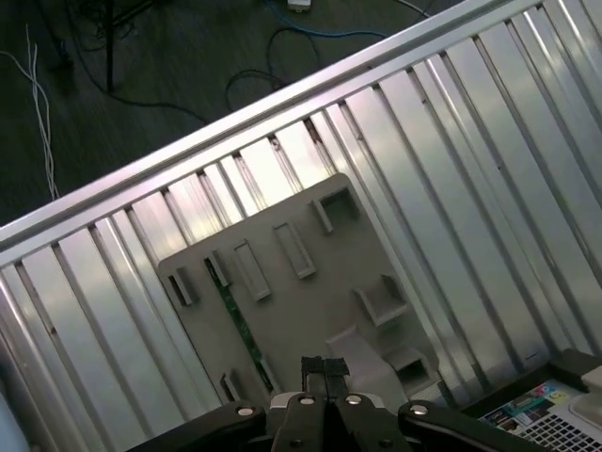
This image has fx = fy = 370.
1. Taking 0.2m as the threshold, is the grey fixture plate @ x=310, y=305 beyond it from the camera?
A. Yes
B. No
A. Yes
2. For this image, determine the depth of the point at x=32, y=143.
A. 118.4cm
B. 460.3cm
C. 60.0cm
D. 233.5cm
A. 118.4cm
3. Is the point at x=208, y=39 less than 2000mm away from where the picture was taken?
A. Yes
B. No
A. Yes
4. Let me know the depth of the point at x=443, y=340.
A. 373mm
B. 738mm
A. 373mm
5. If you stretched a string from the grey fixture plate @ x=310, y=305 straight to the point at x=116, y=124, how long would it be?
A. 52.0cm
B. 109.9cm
B. 109.9cm
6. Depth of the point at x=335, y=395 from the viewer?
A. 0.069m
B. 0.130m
B. 0.130m
